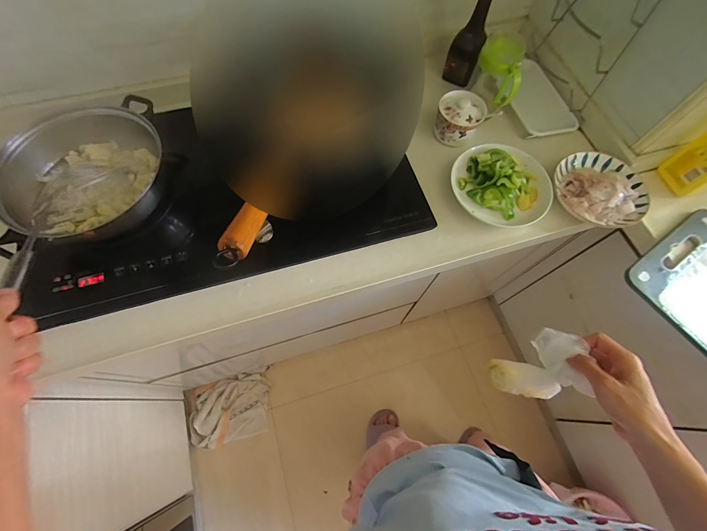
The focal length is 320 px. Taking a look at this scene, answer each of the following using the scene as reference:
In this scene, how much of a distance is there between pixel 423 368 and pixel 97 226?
1.184 meters

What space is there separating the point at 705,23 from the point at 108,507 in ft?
4.592

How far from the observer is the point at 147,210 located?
0.612 metres

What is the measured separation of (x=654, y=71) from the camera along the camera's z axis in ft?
2.025

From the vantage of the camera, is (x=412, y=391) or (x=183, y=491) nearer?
(x=183, y=491)

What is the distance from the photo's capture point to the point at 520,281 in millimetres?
1137

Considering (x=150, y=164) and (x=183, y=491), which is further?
(x=183, y=491)

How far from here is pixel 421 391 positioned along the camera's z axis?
1331mm

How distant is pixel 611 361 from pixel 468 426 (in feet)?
3.448

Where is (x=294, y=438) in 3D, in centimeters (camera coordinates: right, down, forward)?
(-21.7, 63.6, 119.3)

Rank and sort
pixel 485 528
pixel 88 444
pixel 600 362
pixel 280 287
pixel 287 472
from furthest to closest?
pixel 287 472 → pixel 88 444 → pixel 280 287 → pixel 600 362 → pixel 485 528

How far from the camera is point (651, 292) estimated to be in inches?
23.05

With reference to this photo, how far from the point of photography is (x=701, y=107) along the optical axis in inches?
21.90

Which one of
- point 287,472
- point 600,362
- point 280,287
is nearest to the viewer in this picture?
point 600,362

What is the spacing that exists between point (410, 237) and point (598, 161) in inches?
16.71

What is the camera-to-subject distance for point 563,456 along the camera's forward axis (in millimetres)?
1183

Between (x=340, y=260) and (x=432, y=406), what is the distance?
0.982m

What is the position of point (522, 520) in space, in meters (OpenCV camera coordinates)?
(0.127, 0.192, 0.244)

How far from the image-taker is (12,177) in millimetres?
520

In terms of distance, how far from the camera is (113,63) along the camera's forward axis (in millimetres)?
666

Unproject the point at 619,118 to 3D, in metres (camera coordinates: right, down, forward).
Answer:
(0.550, -0.303, 0.669)

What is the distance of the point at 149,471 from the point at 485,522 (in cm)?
94.7

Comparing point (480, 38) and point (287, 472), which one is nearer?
point (480, 38)
